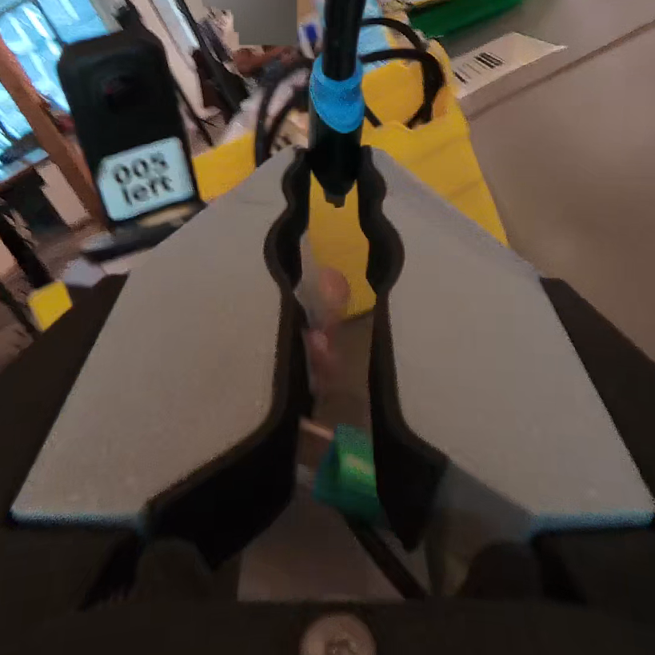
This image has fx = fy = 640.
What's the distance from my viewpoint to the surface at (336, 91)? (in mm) approximately 118 mm
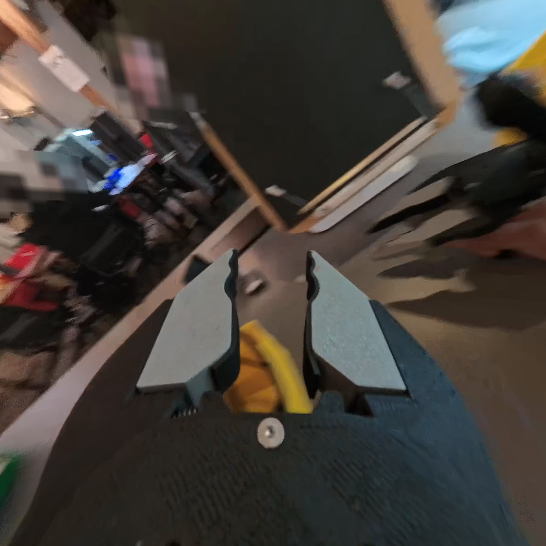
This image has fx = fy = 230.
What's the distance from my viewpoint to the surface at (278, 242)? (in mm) approximately 513 mm
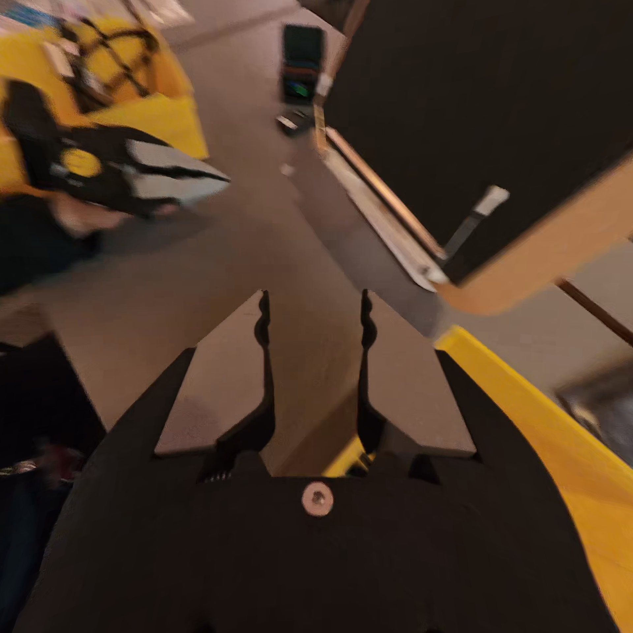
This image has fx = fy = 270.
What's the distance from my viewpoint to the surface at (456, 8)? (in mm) approximately 230 mm
